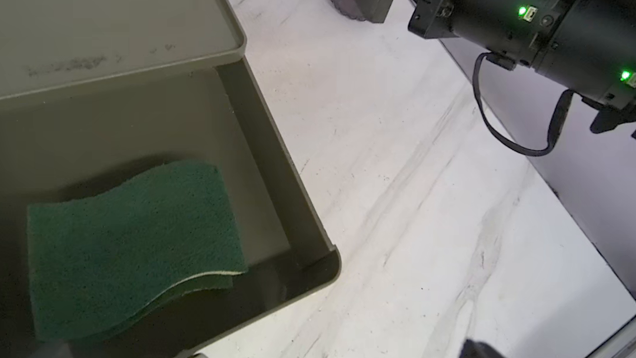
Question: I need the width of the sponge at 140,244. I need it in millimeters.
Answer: 67 millimeters

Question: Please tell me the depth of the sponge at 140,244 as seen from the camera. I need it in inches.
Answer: 8.6 inches

